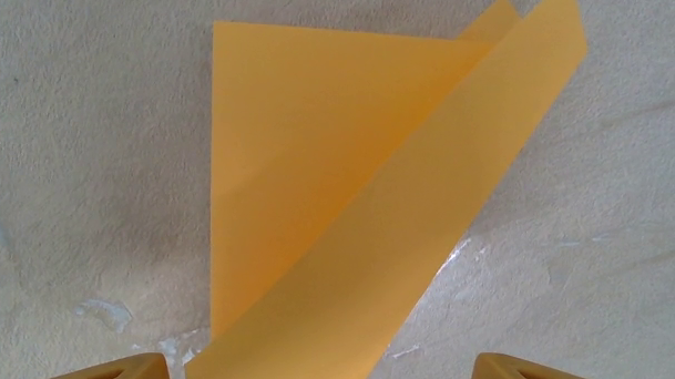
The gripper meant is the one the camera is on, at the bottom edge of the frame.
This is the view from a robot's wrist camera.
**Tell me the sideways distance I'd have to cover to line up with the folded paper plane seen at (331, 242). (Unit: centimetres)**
Right by 0.2 centimeters.

